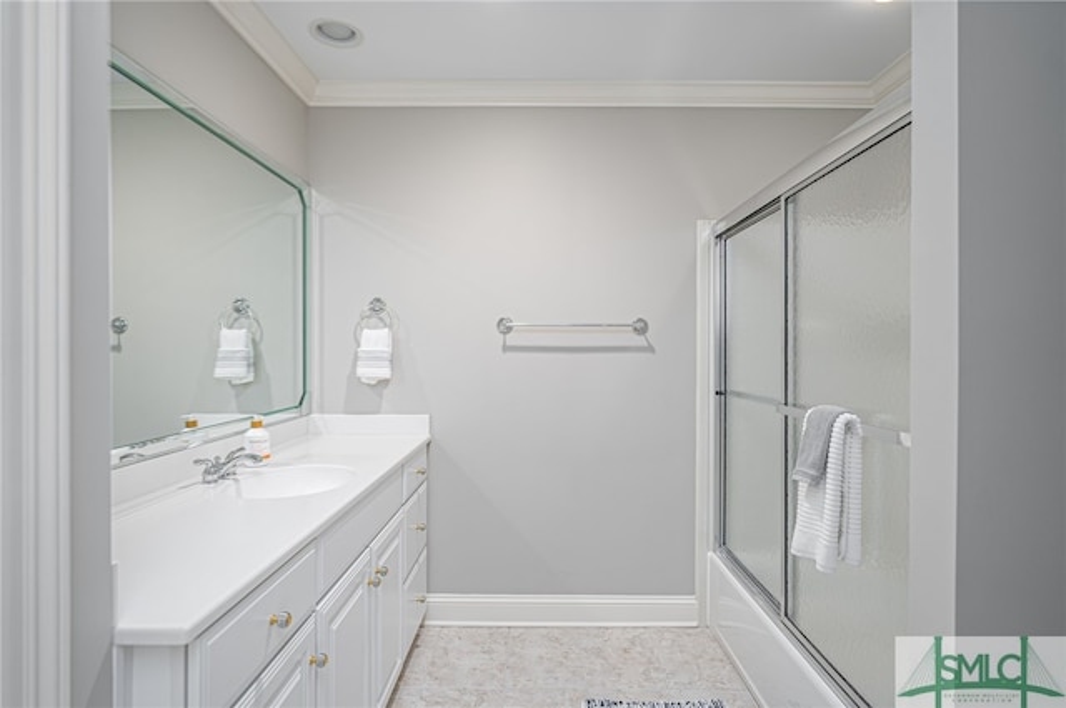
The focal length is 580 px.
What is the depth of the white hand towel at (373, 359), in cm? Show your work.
Edge pixels: (374, 328), (372, 385)
Actual size ≈ 25.1 cm
Size in pixels = √((374 - 372)² + (385 - 328)²) = 57 px
Depth = focal length × actual size / size in pixels = 580 × 25.1 / 57 = 255.4 cm
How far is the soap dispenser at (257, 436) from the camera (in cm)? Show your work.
Edge pixels: (256, 416), (259, 462)
Actual size ≈ 15.3 cm
Size in pixels = √((259 - 256)² + (462 - 416)²) = 46 px
Depth = focal length × actual size / size in pixels = 580 × 15.3 / 46 = 192.9 cm
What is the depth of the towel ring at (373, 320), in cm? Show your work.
Edge pixels: (353, 333), (391, 317)
Actual size ≈ 18.4 cm
Size in pixels = √((391 - 353)² + (333 - 317)²) = 41 px
Depth = focal length × actual size / size in pixels = 580 × 18.4 / 41 = 260.3 cm
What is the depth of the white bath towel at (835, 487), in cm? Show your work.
Edge pixels: (831, 407), (824, 572)
Actual size ≈ 40.5 cm
Size in pixels = √((831 - 824)² + (572 - 407)²) = 165 px
Depth = focal length × actual size / size in pixels = 580 × 40.5 / 165 = 142.4 cm
